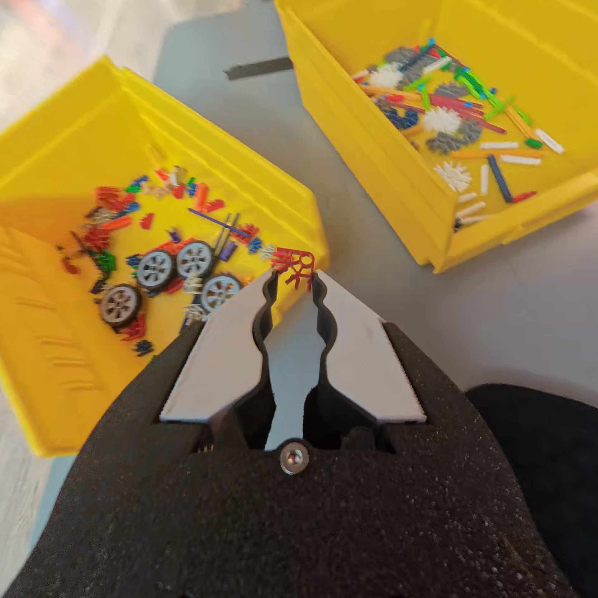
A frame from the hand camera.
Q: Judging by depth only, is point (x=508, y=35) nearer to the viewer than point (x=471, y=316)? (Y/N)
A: N.
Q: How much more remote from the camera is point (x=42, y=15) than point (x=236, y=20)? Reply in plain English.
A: The distance from the camera to point (x=42, y=15) exceeds that to point (x=236, y=20) by 1.716 meters.
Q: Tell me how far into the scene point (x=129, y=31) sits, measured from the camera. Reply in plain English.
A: From where the picture was taken, point (x=129, y=31) is about 1.819 meters away.
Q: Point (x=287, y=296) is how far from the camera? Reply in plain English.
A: The camera is separated from point (x=287, y=296) by 0.200 meters.
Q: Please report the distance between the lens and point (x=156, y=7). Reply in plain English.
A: The camera sees point (x=156, y=7) at a depth of 1.876 meters.
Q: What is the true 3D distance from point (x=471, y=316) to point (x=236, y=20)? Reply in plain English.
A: The distance from point (x=471, y=316) to point (x=236, y=20) is 0.575 meters.
